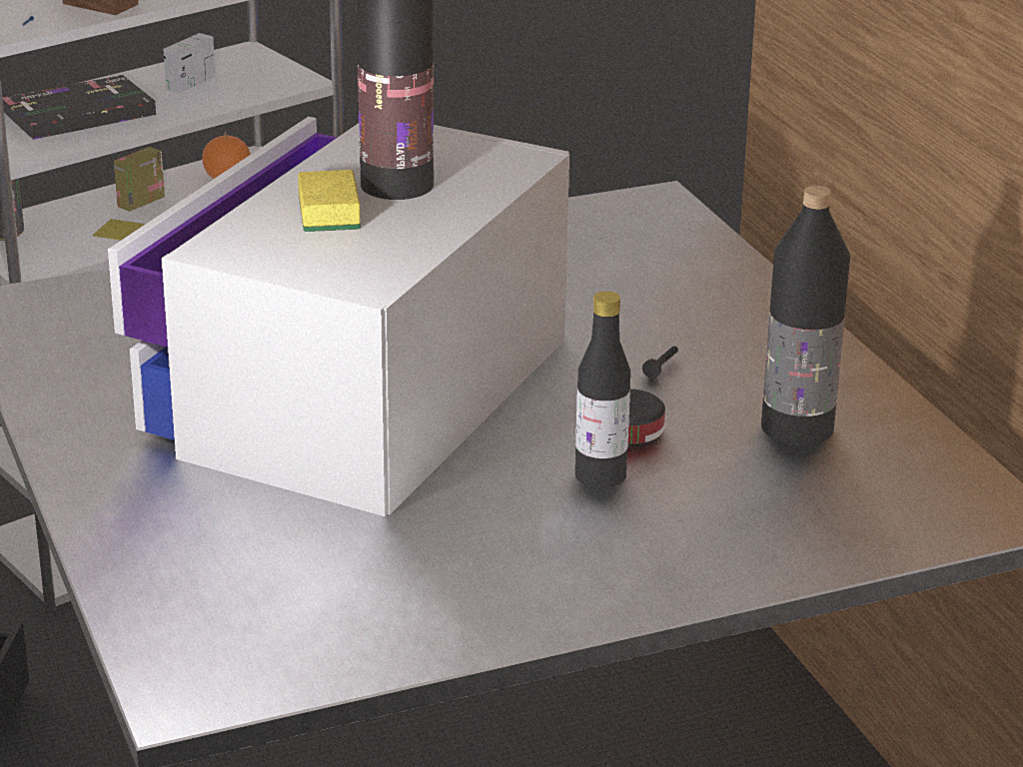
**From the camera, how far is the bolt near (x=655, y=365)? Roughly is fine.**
About 2.8 m

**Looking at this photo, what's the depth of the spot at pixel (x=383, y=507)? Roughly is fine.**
About 2.5 m

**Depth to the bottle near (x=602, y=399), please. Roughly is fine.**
About 2.5 m

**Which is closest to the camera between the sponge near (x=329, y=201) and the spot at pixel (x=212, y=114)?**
The sponge near (x=329, y=201)

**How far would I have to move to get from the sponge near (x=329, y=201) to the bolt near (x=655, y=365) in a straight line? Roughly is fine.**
About 0.5 m

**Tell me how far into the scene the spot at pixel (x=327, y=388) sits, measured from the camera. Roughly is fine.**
About 2.5 m

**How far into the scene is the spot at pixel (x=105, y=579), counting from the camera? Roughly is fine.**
About 2.4 m

